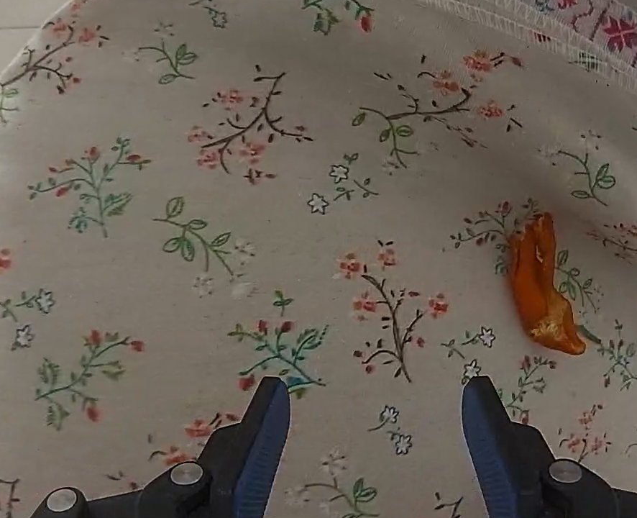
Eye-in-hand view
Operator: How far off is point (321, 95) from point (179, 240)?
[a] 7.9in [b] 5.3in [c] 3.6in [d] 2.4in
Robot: [c]
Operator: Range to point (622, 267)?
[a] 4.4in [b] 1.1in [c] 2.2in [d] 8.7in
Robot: [d]
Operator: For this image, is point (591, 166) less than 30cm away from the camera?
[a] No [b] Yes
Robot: [b]
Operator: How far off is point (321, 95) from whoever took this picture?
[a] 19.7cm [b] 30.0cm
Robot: [a]
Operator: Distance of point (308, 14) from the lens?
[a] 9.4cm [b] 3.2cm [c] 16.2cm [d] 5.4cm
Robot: [c]
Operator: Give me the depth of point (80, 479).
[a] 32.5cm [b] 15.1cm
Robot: [b]
